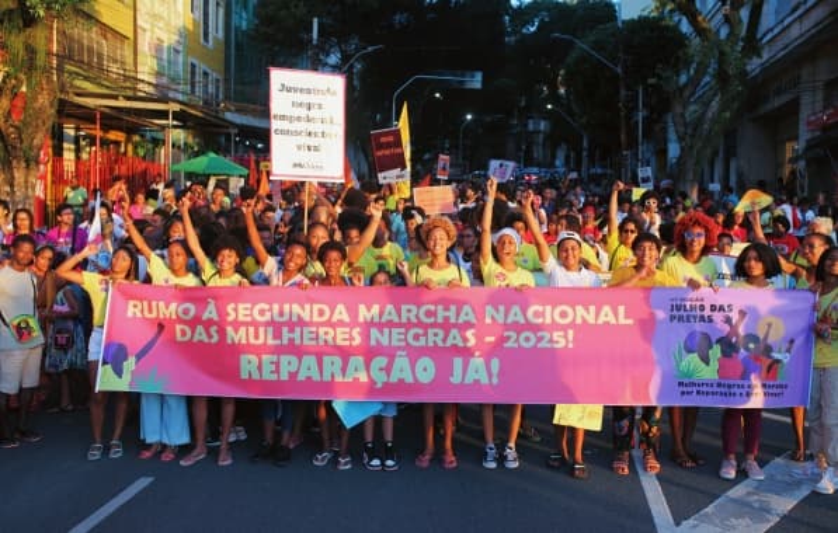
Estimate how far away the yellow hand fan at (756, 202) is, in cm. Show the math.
Opposite edges: (734, 207), (773, 201)
Actual size: about 41.1 cm
Size in the image = sqrt((773 - 734)^2 + (207 - 201)^2) = 39 px
Focal length: about 850 px
Distance from the camera = focal length * actual size / size in the image = 850 * 41.1 / 39 = 895.8 cm
